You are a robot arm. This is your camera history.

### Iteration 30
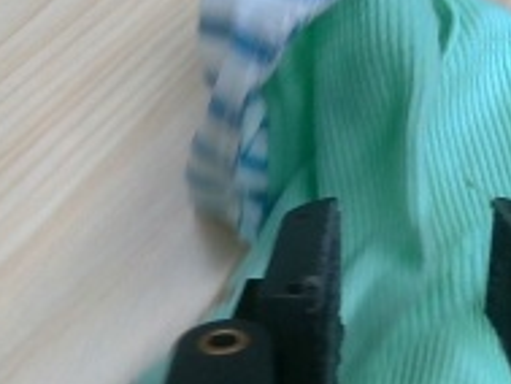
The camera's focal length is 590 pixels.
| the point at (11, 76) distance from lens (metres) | 0.224 |

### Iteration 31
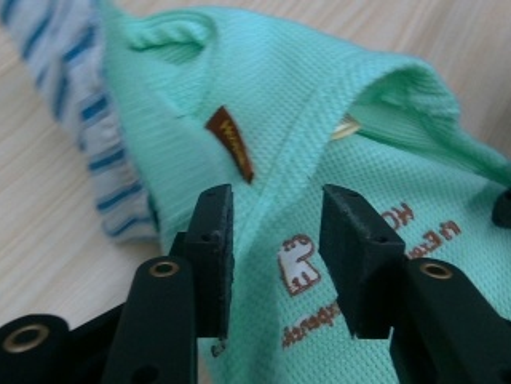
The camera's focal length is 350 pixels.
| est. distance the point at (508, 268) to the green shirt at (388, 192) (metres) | 0.055 |

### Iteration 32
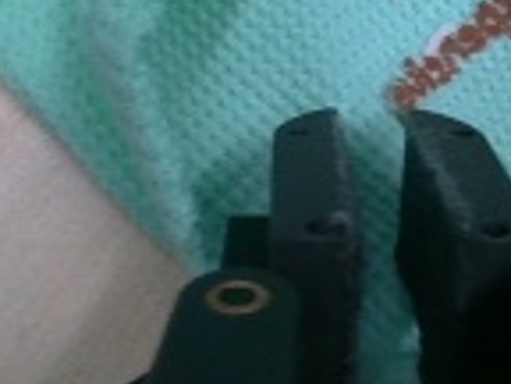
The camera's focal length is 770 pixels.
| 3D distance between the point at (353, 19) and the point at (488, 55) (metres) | 0.019 |
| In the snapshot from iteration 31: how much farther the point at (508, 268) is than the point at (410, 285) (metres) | 0.074 |
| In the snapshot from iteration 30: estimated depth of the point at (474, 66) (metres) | 0.175 |
